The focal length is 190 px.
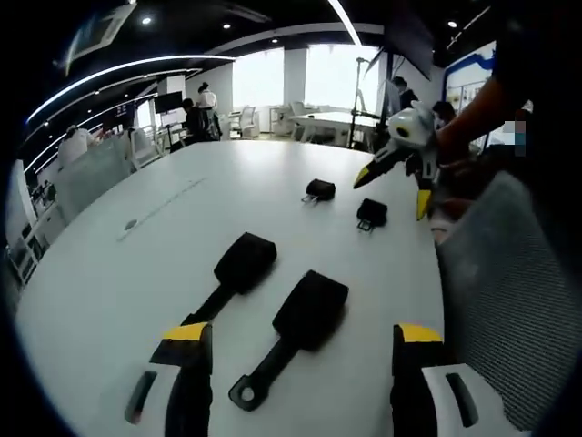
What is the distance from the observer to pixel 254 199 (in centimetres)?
36.6

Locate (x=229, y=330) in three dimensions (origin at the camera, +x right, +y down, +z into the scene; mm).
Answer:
(-73, 101, 169)

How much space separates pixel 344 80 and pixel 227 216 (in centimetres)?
472.7

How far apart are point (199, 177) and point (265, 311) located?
1.433 feet

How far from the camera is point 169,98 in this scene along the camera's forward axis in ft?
7.783

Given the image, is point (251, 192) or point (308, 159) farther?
point (308, 159)

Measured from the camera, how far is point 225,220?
1.024 feet

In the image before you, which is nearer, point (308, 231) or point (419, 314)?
point (419, 314)

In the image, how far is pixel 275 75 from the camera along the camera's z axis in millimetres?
3622

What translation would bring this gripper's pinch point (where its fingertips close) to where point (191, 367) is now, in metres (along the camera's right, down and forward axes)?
(-0.048, -0.003, -0.061)

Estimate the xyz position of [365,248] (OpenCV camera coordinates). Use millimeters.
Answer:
(94, 25, 265)

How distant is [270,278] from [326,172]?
1.147 ft

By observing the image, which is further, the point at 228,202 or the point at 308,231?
the point at 228,202

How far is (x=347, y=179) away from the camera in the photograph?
0.451 m

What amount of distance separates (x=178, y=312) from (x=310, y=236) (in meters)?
0.210

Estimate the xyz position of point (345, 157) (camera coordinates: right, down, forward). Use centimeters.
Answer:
(15.3, -25.4, 60.7)

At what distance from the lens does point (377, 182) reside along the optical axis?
45.3cm

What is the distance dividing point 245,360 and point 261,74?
559.7 cm

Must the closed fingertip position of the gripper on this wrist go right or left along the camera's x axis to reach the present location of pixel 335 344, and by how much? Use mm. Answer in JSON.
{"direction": "right", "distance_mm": 31}

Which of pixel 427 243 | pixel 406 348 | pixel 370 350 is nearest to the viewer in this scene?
pixel 406 348

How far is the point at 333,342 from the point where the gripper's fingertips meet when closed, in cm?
7.5

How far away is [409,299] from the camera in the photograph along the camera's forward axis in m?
0.196

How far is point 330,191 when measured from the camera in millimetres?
370

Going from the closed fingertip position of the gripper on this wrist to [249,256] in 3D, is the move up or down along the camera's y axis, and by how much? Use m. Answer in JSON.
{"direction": "up", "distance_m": 0.031}

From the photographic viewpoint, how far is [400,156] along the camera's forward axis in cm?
30.0

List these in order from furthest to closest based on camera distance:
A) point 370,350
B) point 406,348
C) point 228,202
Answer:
point 228,202
point 370,350
point 406,348

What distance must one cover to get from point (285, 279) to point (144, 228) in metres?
0.311
